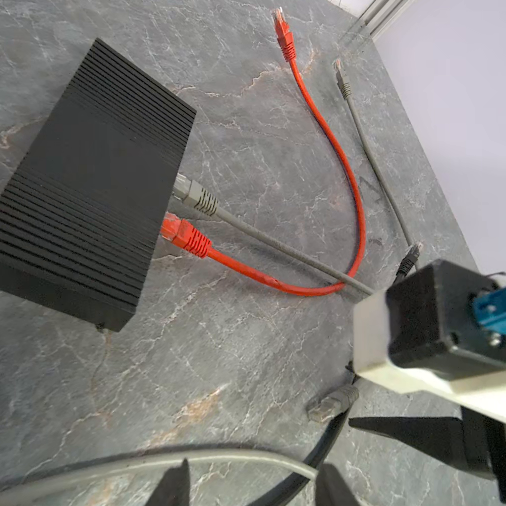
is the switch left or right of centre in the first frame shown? left
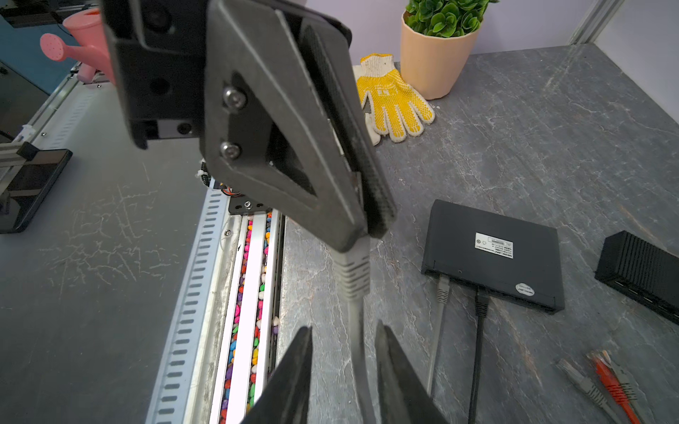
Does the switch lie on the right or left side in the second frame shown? right
